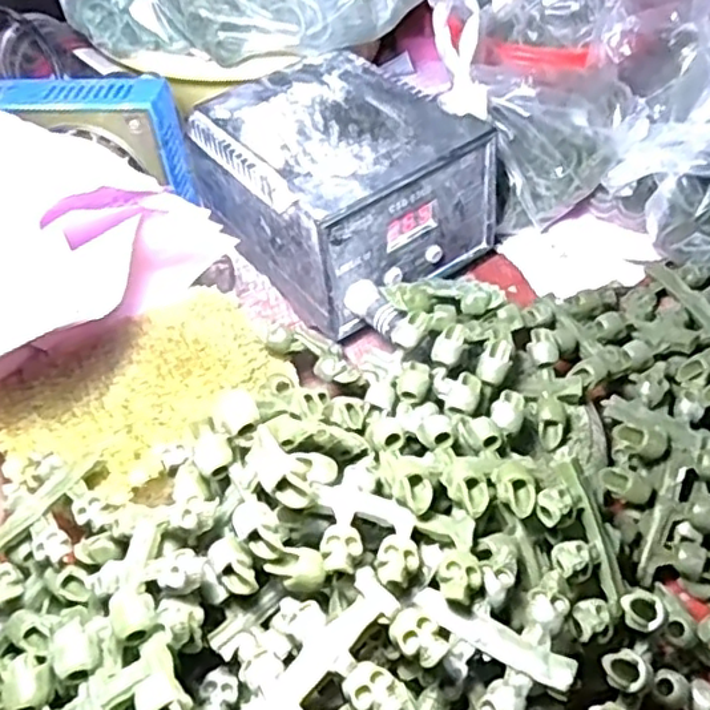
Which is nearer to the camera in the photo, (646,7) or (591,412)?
(591,412)

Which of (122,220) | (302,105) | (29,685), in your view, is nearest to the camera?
(29,685)

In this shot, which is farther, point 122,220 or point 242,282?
point 242,282

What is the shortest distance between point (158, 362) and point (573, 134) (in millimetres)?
259

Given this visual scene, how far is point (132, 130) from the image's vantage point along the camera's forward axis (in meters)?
0.402

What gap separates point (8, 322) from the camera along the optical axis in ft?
1.019

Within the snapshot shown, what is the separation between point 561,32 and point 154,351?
1.040 feet

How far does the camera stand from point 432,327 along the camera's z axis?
14.05 inches

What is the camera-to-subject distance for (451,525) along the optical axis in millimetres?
257

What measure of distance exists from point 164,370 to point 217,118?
0.147m

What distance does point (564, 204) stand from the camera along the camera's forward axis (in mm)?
440

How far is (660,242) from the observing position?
1.380 ft

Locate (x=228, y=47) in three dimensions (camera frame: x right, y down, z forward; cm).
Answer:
(-7.4, -18.0, 43.7)

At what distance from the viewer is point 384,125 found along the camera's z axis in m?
0.390

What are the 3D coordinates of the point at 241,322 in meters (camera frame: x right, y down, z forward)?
(-0.058, -0.017, 0.380)

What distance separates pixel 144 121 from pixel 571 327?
25.0 centimetres

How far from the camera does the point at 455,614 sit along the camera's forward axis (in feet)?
0.792

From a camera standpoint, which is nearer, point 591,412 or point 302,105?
point 591,412

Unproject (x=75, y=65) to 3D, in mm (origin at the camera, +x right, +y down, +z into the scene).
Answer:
(-187, -193, 499)

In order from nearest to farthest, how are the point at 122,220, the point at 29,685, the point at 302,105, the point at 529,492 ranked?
1. the point at 29,685
2. the point at 529,492
3. the point at 122,220
4. the point at 302,105

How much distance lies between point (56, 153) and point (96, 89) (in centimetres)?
8.2

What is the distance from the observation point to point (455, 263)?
1.406ft

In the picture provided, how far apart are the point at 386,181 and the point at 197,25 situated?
0.550ft
